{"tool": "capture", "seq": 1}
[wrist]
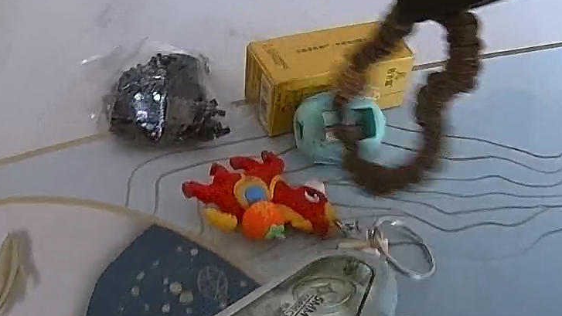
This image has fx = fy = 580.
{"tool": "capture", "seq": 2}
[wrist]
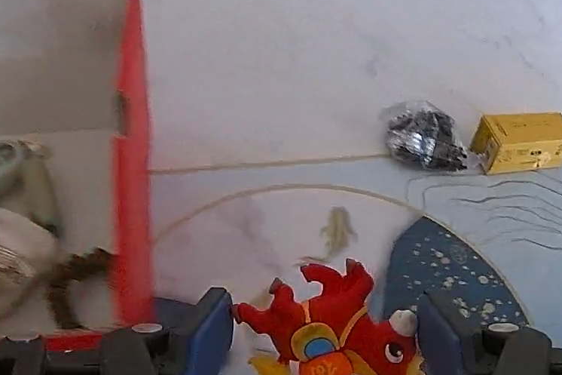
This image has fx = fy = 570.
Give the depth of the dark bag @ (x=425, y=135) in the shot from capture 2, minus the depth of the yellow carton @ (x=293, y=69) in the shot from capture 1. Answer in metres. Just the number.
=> 0.140
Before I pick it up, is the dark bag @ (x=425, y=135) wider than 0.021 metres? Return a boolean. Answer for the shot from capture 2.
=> True
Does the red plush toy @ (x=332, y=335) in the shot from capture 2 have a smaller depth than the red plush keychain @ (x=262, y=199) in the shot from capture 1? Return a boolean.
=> True
